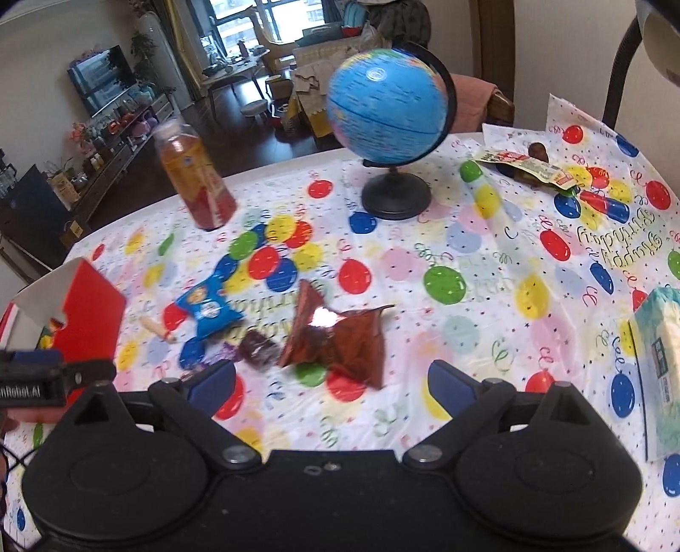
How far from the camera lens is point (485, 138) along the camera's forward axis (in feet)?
1.517

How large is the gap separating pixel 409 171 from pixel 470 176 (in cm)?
9.8

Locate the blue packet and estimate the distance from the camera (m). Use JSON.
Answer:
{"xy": [208, 308], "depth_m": 0.328}

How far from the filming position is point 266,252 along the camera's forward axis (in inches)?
15.90

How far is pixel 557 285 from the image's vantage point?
0.878ft

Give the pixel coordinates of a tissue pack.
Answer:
[661, 366]

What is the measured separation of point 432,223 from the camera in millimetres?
373

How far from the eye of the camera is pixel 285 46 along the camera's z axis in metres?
3.276

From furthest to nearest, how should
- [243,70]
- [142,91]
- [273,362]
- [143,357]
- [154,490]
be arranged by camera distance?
[142,91] > [243,70] > [143,357] > [273,362] > [154,490]

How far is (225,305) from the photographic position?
1.102 feet

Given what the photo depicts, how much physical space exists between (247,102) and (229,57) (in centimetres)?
115.3

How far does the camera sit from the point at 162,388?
8.0 cm

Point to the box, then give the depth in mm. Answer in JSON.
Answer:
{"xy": [85, 314], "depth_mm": 322}

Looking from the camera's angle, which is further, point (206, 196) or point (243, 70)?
point (243, 70)

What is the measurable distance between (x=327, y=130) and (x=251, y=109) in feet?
3.642

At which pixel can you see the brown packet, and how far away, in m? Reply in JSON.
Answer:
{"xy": [340, 336], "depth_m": 0.267}

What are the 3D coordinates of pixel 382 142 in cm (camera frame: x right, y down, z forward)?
(4.9, -14.6, 29.0)

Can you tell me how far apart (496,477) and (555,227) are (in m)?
0.389

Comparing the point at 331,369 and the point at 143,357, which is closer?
the point at 331,369

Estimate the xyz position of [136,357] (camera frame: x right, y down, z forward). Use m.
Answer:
(-0.256, 0.089, 0.349)

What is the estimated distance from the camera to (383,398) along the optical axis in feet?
0.867
